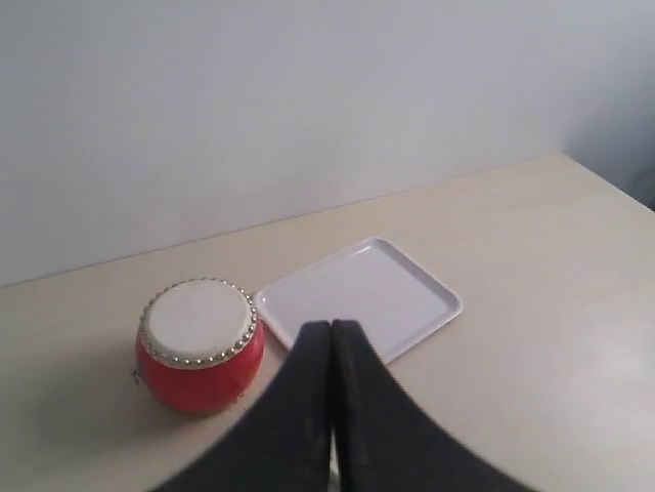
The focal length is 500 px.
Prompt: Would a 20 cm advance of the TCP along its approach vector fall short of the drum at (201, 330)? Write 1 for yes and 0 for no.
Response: 1

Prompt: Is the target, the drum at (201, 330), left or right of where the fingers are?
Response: left

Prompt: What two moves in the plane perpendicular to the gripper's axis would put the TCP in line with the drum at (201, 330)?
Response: left: 13.2 cm, down: 21.8 cm

